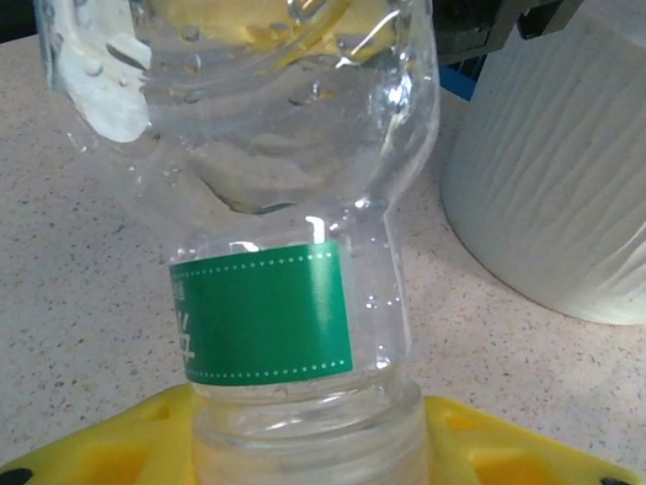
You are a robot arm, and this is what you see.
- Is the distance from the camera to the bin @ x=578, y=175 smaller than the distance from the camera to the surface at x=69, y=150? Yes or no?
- yes
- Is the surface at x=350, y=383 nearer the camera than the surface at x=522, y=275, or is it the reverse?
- the surface at x=350, y=383
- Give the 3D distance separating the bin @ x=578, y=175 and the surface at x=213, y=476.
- 28.8 centimeters
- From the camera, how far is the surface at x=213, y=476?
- 6.4 centimeters
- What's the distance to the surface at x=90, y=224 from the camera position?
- 33.9 centimeters
